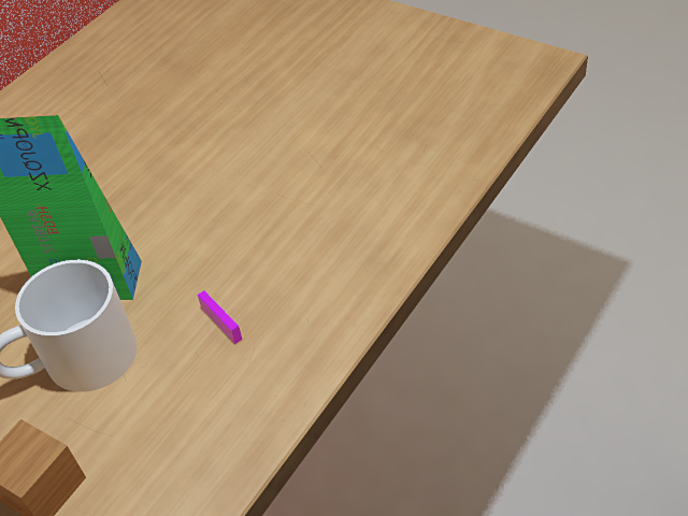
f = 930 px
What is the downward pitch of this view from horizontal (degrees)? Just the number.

48

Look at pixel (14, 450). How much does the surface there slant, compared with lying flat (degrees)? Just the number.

0

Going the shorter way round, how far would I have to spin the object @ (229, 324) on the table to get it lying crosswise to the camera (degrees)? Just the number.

51

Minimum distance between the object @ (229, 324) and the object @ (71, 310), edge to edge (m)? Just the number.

0.060

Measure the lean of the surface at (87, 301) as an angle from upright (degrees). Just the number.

0

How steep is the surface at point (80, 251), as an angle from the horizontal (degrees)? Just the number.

90

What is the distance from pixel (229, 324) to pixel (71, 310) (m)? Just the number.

0.139

